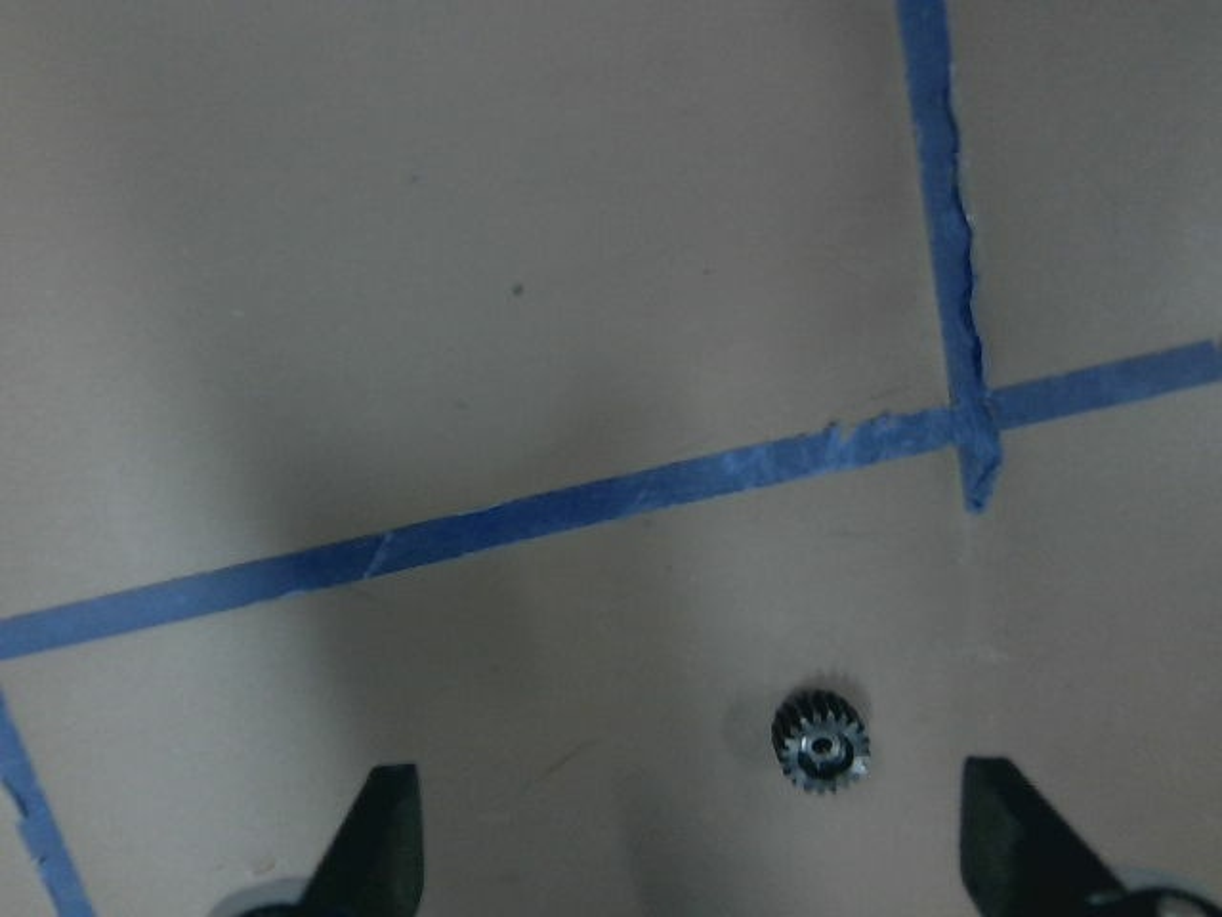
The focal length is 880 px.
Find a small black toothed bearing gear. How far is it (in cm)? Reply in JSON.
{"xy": [821, 740], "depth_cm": 19.7}
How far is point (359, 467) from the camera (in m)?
0.181
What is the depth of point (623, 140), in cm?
16.7
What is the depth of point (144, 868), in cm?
20.0
